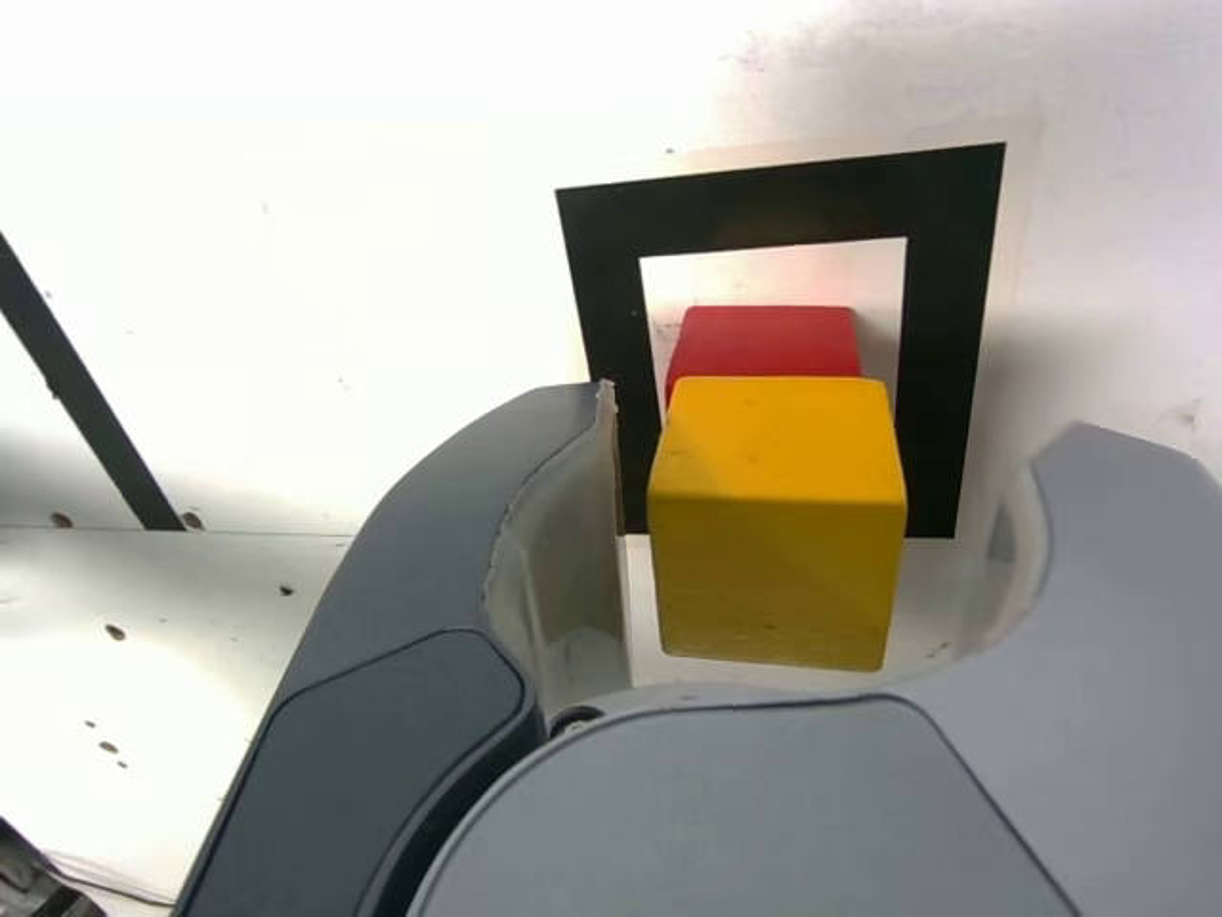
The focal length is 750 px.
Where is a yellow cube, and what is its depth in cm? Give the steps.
Position in the image: (778, 505)
Edge pixels: (649, 516), (904, 526)
Size in pixels = √((904 − 649)² + (526 − 516)²) = 255 px
Real size ≈ 4.0 cm
Depth = focal length × real size ÷ size in pixels = 750 × 4.0 ÷ 255 = 11.8 cm
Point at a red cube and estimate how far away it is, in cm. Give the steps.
Position in the image: (722, 339)
Edge pixels: (673, 355), (854, 330)
Size in pixels = √((854 − 673)² + (355 − 330)²) = 183 px
Real size ≈ 4.1 cm
Depth = focal length × real size ÷ size in pixels = 750 × 4.1 ÷ 183 = 16.8 cm
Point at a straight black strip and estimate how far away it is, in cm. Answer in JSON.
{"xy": [104, 421], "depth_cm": 25.5}
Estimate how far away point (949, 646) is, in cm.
23.3
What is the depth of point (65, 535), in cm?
29.9
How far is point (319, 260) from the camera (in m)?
0.20
